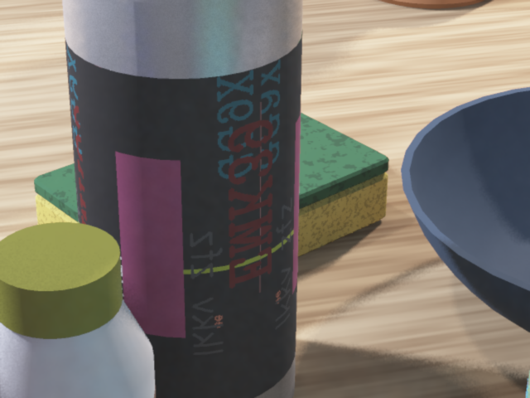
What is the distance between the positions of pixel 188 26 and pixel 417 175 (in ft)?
0.51

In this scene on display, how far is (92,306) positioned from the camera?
299 mm

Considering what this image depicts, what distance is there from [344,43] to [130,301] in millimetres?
321

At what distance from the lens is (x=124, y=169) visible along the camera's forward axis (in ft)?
1.15

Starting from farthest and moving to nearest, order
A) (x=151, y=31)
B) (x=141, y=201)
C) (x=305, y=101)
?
(x=305, y=101)
(x=141, y=201)
(x=151, y=31)

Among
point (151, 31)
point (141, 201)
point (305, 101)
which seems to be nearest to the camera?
point (151, 31)

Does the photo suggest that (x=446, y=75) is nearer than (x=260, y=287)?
No

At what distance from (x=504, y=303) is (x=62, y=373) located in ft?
0.52

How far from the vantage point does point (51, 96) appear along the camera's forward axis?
1.996 feet

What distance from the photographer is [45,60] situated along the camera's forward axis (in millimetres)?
644

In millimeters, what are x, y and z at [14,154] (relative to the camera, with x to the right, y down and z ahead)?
(-106, -19, 558)

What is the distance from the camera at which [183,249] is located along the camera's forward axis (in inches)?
14.14

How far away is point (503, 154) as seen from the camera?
504mm

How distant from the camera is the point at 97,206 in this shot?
1.196 feet

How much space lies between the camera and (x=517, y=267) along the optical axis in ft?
1.56

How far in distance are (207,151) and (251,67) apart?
25mm

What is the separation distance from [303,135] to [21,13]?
0.796ft

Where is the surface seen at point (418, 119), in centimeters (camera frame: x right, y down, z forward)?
(6.8, -3.5, 58.9)

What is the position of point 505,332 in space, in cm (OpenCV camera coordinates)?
(8.1, 4.5, 44.8)

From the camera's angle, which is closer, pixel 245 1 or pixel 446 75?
pixel 245 1

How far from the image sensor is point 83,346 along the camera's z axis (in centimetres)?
30.2

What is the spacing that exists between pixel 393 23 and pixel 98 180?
35.7 centimetres
